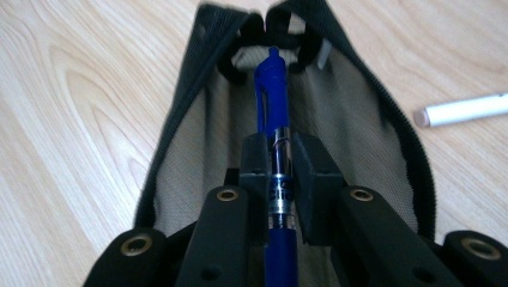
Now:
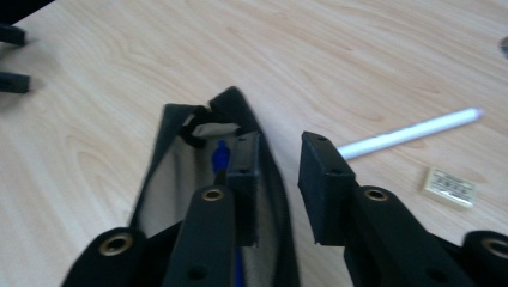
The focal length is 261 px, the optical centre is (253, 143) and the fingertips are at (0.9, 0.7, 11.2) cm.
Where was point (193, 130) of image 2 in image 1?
[233, 55]
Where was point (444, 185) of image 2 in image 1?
out of view
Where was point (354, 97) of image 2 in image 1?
[464, 34]
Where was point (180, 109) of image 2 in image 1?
[223, 15]
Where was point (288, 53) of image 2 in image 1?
out of view
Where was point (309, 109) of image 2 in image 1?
[397, 45]
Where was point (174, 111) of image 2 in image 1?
[215, 16]
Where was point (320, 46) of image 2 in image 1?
out of view
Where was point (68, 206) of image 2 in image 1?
[54, 144]
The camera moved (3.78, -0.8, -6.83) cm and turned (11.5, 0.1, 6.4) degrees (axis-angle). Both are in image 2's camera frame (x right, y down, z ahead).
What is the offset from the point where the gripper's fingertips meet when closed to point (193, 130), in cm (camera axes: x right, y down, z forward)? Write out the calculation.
Match in image 1: (233, 55)
Lens distortion: small
Corrected for the turn = (233, 55) rotated by (-11.5, -0.1, -6.4) degrees = (227, 113)
Parallax in x = 227 - 193 = 34 px
Pixels from centre = 227 - 253 = -26 px
Depth = (focal length * move right - pixels from centre * move ahead) / parallax = (261 * 3.78 - (-26) * (-6.83)) / 34 = (986.58 - 177.58) / 34 = 809 / 34 = 23.8 cm
Right of the camera = (x - centre x) * depth / focal length = (193 - 253) * 23.8 / 261 = -5.5 cm
Down from the camera = (y - centre y) * depth / focal length = (130 - 143) * 23.8 / 261 = -1.2 cm
Offset = (right, down, depth) - fingertips = (-5.5, -1.2, 23.8) - (0.9, 0.7, 11.2) = (-6.4, -1.9, 12.6) cm
Is that point where the fingertips would close? no
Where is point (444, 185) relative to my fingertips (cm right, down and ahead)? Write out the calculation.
Match in image 1: out of view, so can't triangulate
Depth by eye: about 20.0 cm
Right of the camera: about 14.8 cm
Down from the camera: about 3.3 cm
Offset = (right, down, depth) - fingertips = (14.8, 3.3, 20.0) - (0.9, 0.7, 11.2) = (13.9, 2.6, 8.8) cm
Is that point where the fingertips would close? no
